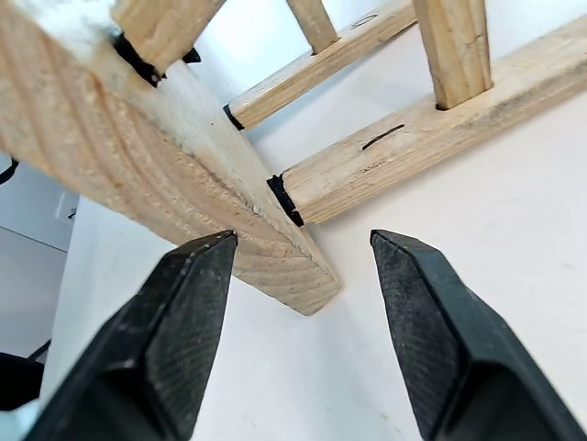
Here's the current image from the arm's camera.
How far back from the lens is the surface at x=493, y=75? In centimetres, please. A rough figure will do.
14 cm.
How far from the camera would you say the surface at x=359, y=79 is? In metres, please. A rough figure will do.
0.24 m.
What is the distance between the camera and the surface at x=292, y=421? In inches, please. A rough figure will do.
5 in.
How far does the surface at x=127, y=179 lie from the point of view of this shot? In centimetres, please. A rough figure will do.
8 cm.
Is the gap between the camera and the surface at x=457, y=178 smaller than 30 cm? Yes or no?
Yes.
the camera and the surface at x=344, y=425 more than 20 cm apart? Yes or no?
No.
